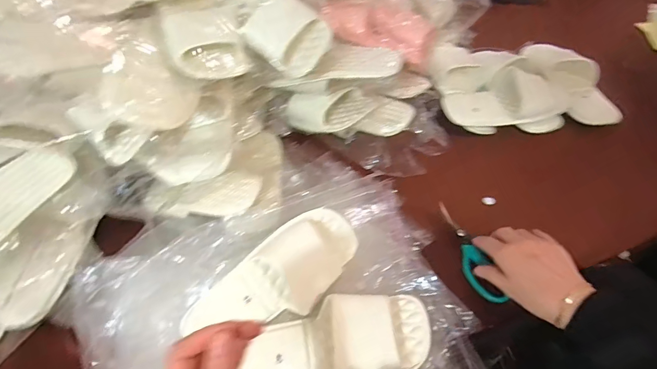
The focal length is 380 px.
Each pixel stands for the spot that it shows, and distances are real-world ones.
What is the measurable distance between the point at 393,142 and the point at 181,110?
31.9 centimetres

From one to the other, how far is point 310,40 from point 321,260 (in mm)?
310

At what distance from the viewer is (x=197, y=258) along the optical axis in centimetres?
48.1

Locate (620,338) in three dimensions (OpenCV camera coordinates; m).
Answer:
(0.284, 0.149, 0.357)

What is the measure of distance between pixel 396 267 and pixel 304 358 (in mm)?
164

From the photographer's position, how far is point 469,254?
0.508m

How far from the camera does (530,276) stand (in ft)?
1.297

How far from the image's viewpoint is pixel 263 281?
0.477 m

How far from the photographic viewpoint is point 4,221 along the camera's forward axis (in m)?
0.523

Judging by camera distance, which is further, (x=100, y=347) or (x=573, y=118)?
(x=573, y=118)

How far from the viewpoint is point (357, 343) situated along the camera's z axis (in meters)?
0.425

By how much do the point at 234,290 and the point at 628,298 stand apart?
1.367 ft

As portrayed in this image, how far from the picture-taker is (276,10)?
54.2 cm

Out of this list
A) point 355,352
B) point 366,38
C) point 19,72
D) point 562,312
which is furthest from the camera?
point 366,38

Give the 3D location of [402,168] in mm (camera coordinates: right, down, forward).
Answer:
(126, -28, 638)

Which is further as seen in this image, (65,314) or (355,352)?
(65,314)

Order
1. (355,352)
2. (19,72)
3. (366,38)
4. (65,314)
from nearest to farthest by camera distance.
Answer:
(355,352) < (19,72) < (65,314) < (366,38)

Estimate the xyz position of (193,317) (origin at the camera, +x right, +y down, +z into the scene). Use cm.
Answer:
(-15.8, 15.5, 46.0)

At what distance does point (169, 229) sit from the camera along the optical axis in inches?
24.07

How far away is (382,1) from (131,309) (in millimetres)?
601

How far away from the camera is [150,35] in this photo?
54.9cm

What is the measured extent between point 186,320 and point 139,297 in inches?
2.46

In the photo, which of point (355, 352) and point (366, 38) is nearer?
point (355, 352)
